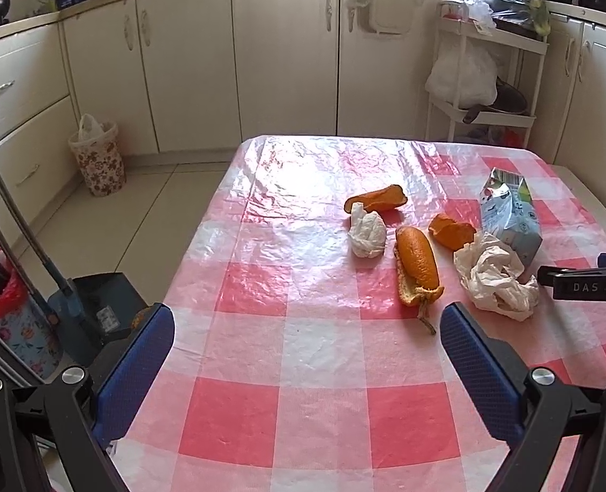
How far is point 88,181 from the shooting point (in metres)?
1.114

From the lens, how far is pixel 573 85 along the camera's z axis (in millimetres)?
687

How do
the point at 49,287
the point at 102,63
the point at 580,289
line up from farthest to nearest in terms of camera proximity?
the point at 102,63 > the point at 49,287 > the point at 580,289

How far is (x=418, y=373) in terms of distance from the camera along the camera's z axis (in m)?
0.202

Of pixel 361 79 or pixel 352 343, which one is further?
pixel 361 79

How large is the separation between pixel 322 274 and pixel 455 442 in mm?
170

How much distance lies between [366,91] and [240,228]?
0.977m

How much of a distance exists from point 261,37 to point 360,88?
40.1 cm

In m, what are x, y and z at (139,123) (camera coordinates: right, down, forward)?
(-0.677, -0.488, 1.164)

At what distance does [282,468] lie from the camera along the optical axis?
0.154 metres

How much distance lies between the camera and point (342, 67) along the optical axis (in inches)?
40.57

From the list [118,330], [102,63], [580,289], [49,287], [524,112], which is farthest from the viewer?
[102,63]

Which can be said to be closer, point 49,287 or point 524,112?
point 49,287

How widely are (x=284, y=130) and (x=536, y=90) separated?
96.5cm

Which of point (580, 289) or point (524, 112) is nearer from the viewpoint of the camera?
point (580, 289)

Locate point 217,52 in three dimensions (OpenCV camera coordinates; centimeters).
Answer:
(-30.9, -68.2, 99.6)

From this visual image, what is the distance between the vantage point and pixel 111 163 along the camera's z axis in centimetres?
111.3

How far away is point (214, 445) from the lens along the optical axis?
163 millimetres

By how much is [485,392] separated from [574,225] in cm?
37.8

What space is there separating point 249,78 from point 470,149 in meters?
0.889

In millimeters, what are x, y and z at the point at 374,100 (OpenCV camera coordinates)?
(262, -526, 1101)

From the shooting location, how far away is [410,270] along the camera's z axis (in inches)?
10.03

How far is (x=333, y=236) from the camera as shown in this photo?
1.023ft
